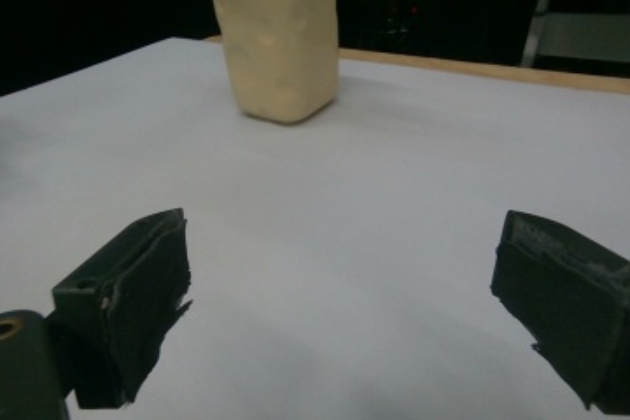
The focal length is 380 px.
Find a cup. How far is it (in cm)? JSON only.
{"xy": [279, 56], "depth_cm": 30.0}
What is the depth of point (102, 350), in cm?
6.4
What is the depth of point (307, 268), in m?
0.208
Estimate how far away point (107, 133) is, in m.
0.372
